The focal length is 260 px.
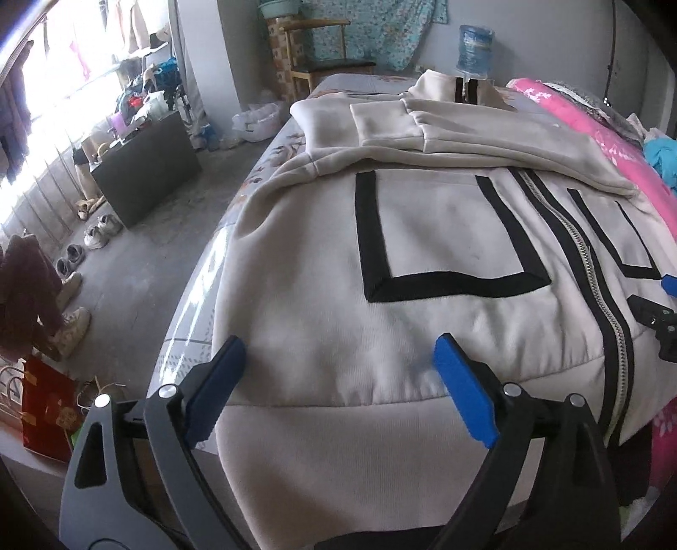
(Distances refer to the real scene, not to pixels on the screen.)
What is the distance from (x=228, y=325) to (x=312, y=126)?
216 millimetres

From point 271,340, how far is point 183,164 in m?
1.430

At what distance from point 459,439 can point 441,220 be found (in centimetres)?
13.2

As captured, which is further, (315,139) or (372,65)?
(372,65)

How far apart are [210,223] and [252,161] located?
0.470 meters

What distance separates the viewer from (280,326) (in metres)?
0.123

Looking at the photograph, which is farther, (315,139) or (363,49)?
(363,49)

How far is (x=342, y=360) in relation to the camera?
111 mm

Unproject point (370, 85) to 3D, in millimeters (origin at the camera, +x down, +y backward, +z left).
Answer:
(-389, -448, -64)

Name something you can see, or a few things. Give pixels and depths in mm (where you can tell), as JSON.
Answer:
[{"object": "large cream zip jacket", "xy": [423, 237], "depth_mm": 153}, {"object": "red bag", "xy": [47, 419]}, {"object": "zipper", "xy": [593, 275]}, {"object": "dark cabinet", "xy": [144, 165], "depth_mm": 940}, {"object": "chair", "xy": [322, 64], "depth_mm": 1129}]

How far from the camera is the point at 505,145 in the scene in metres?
0.204

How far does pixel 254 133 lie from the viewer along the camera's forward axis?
1.328 meters

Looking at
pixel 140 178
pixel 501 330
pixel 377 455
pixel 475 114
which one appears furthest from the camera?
pixel 140 178

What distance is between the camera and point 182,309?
0.152 m

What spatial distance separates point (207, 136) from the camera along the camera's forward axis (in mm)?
1354

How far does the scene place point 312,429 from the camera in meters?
0.092

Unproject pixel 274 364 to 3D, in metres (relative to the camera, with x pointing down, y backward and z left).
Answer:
(0.043, -0.110, 0.030)

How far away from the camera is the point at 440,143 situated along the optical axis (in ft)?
0.684
